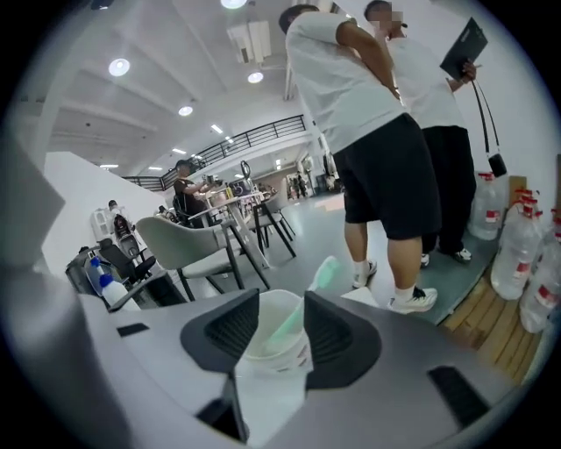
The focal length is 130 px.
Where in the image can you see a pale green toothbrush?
(325, 274)

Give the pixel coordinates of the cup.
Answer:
[273,337]

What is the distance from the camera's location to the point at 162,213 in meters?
3.218

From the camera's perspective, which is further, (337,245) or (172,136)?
(172,136)

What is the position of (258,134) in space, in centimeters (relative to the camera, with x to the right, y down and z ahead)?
(-103.5, -383.5, 497.4)

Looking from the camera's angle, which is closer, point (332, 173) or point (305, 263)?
point (305, 263)

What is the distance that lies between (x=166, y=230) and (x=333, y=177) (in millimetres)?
4591

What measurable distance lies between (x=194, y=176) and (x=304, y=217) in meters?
5.366

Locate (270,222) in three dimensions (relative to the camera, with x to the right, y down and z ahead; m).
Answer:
(-0.117, -0.020, 1.281)

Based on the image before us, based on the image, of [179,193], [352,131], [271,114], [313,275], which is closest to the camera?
[352,131]

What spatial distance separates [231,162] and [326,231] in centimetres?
521.3

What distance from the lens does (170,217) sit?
10.496ft

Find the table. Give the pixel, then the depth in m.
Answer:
[230,201], 1.104 m

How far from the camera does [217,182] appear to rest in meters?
1.560

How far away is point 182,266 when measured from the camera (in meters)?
0.531

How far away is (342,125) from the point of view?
355 mm

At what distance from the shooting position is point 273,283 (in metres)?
1.068

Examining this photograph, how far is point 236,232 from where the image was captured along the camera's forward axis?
76.2cm

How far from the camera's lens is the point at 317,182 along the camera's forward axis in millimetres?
5449

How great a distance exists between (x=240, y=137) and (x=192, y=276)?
603.8 cm
